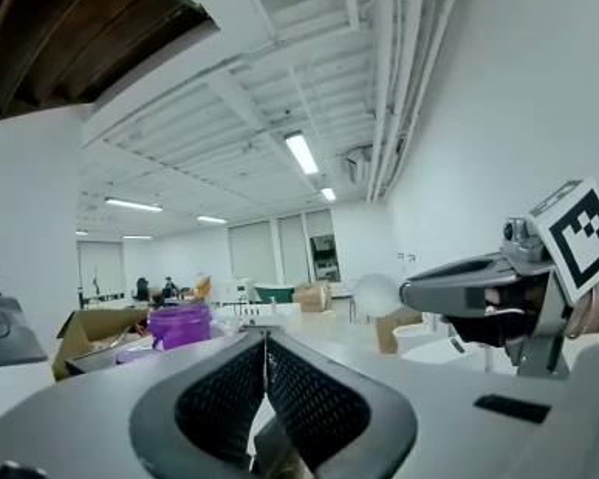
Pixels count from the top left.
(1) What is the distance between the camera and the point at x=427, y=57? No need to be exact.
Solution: 4 feet
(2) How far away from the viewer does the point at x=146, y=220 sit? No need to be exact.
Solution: 14 feet
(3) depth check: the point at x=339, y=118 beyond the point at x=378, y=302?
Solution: yep
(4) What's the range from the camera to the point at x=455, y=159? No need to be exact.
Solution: 6 feet
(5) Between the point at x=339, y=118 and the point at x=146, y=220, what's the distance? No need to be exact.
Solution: 14 feet
